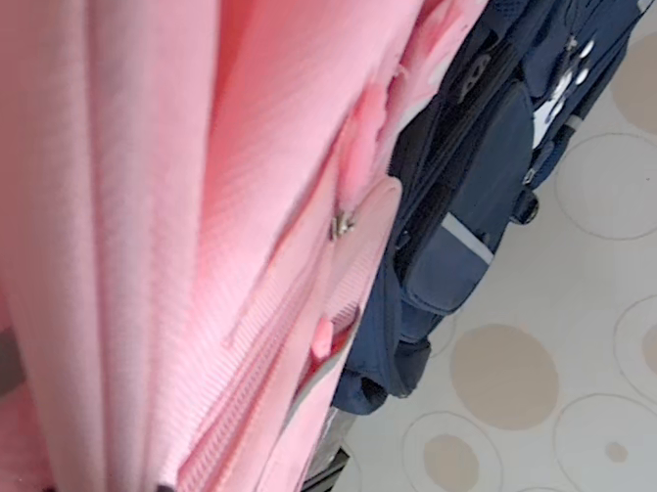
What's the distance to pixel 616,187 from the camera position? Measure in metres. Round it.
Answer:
I'd estimate 0.83 metres.
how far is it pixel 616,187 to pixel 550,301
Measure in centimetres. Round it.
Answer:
About 13 centimetres, straight-line.
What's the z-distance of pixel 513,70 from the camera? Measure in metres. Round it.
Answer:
The camera is 0.47 metres from pixel 513,70.
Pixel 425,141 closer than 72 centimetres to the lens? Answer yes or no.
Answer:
Yes.
